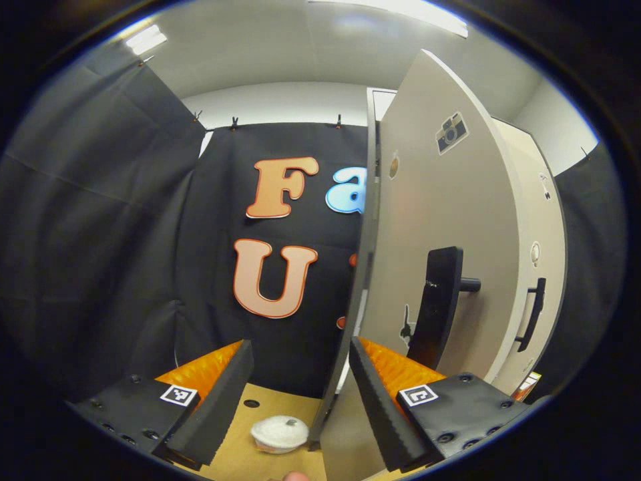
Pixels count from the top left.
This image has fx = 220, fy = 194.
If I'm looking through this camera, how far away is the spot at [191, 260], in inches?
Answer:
31 in.
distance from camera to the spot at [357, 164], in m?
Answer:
Roughly 0.91 m.
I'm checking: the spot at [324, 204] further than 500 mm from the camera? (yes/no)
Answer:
Yes.
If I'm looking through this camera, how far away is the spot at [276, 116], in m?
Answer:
I'd estimate 1.03 m.
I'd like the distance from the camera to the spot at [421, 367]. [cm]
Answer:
9 cm or so.
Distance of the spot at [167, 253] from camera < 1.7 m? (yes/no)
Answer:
Yes.
